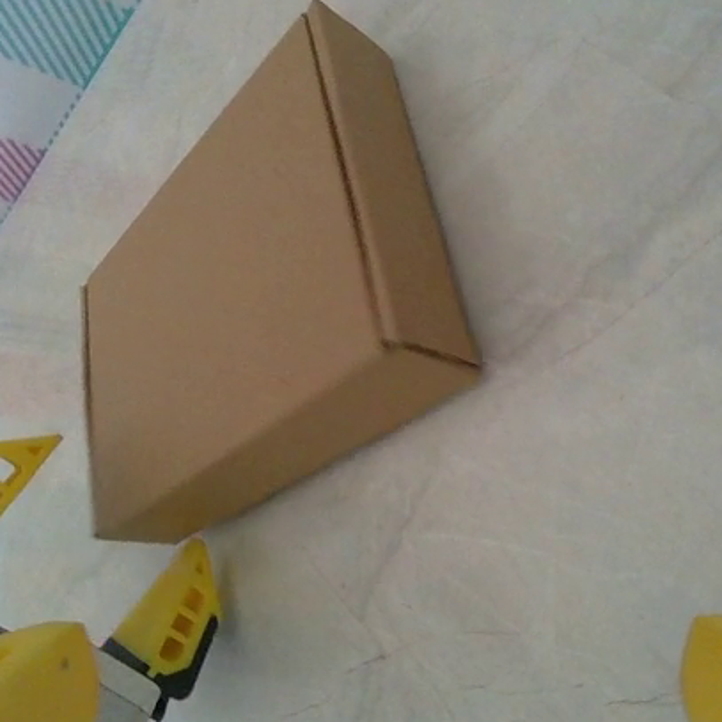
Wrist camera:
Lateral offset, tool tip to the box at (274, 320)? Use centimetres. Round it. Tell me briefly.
My estimate is 4 cm left.
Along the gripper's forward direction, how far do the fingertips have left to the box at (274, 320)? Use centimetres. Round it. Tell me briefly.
About 15 cm, forward only.
